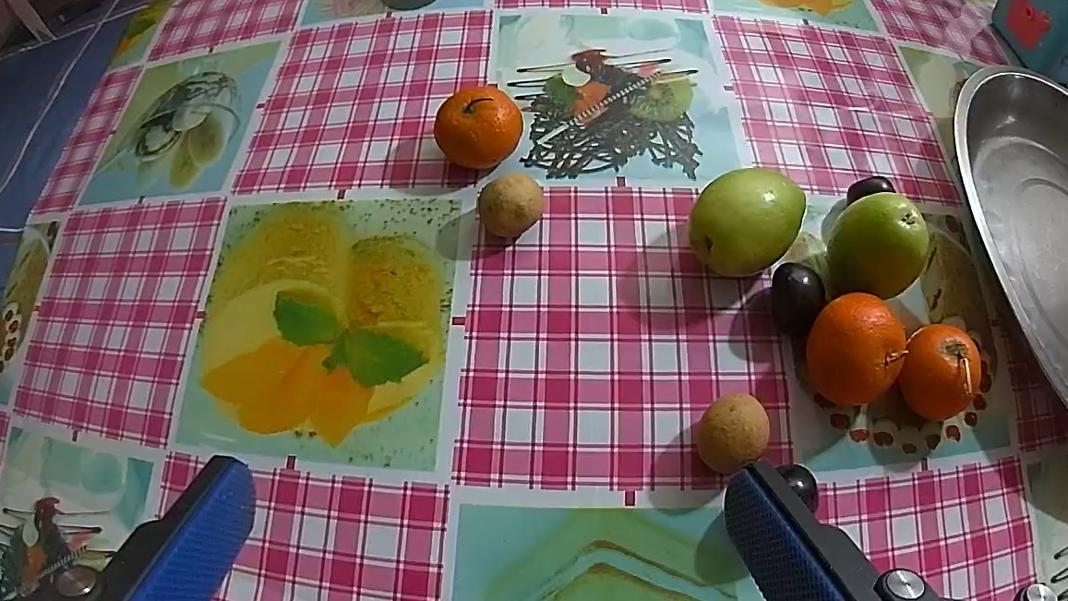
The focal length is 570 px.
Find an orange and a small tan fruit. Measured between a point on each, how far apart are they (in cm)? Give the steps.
Orange: at (857, 338), depth ≈ 15.9 cm
Small tan fruit: at (509, 205), depth ≈ 21.2 cm
Difference in the image plane ≈ 12.4 cm
Depth difference = 21.2 − 15.9 = 5.3 cm
Straight-line distance = √(difference in the image plane² + depth difference²) = √(12.4² + 5.3²) = 13.5 cm
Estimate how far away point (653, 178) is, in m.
0.233
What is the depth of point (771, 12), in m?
0.272
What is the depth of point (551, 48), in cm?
27.5
